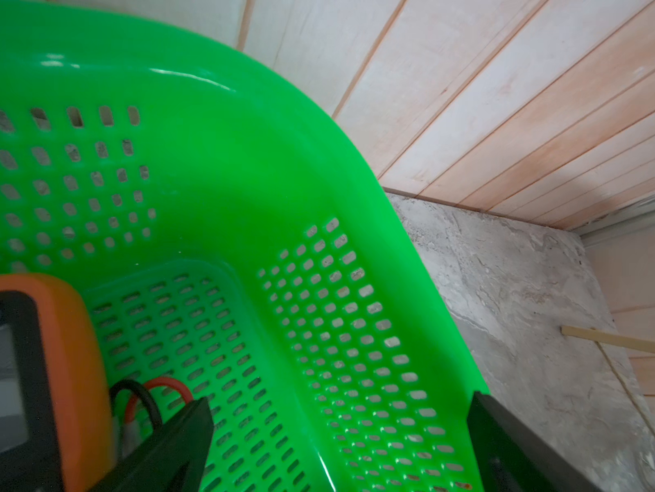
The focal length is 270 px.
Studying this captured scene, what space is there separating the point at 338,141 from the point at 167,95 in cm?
5.7

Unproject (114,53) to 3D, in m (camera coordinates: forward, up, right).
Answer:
(0.077, 0.048, -0.056)

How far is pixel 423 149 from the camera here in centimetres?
23.4

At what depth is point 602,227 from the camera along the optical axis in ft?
1.488

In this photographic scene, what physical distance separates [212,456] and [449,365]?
0.116 metres

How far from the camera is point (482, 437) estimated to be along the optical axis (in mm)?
88

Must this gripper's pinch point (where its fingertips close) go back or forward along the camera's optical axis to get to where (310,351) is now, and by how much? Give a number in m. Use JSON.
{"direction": "forward", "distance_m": 0.048}

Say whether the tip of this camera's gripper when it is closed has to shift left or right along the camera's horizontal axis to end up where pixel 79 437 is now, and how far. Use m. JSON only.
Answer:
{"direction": "left", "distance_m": 0.074}

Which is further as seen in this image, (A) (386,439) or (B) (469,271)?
(B) (469,271)

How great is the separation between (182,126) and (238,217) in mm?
47

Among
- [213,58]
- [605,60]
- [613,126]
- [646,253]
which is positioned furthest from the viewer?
[646,253]

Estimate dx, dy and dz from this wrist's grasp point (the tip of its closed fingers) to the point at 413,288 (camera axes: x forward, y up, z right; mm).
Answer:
(9, 37, 28)

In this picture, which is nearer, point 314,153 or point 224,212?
point 314,153

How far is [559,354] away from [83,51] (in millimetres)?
450

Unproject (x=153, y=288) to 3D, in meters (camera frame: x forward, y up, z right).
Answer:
(0.143, -0.020, -0.087)

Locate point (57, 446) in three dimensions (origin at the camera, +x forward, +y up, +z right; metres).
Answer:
(0.077, -0.051, -0.073)

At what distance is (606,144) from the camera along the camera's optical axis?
0.266 metres

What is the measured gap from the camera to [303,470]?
0.147 m

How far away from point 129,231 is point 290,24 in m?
0.118

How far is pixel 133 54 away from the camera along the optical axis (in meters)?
0.079

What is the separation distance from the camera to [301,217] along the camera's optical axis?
121mm

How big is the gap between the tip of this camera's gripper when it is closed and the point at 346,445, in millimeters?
67

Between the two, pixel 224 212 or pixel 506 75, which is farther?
pixel 506 75

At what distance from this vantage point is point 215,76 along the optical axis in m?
0.091

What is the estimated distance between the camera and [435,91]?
0.184 m

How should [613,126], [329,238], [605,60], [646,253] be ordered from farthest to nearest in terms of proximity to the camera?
[646,253]
[613,126]
[605,60]
[329,238]

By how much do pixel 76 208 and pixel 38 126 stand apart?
0.106 ft
